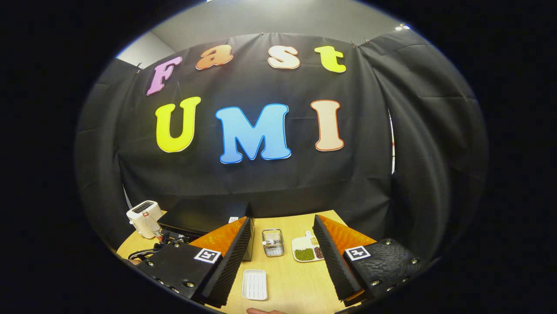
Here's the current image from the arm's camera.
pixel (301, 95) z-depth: 63.1 cm
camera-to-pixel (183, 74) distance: 50.6 cm
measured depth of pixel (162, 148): 54.8 cm
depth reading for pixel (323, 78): 62.6 cm
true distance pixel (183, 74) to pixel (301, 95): 70.4 cm
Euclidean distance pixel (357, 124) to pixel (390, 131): 22.4 cm
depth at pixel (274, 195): 68.2 cm
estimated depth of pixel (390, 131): 59.7 cm
